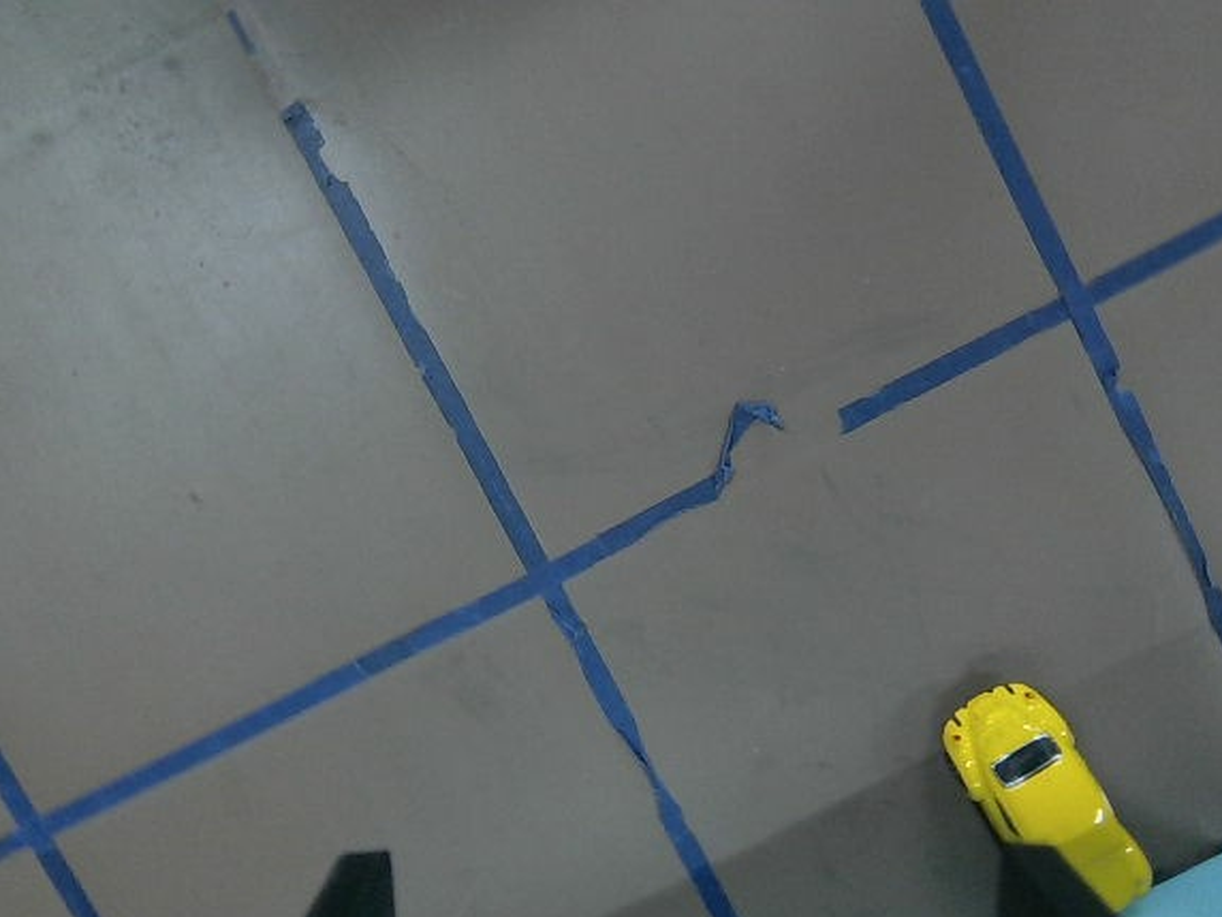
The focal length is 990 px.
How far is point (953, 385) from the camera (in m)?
0.397
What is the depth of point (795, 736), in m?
0.413
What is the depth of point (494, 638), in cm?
40.8
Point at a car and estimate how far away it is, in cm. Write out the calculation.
Position in the image: (1009, 742)
Edge pixels: (996, 833), (1093, 776)
Span in the image = √((1093 - 996)² + (833 - 776)²) = 113 px
Physical span ≈ 4.4 cm
Depth = focal length · physical span / span in the image = 990 · 4.4 / 113 = 38.5 cm
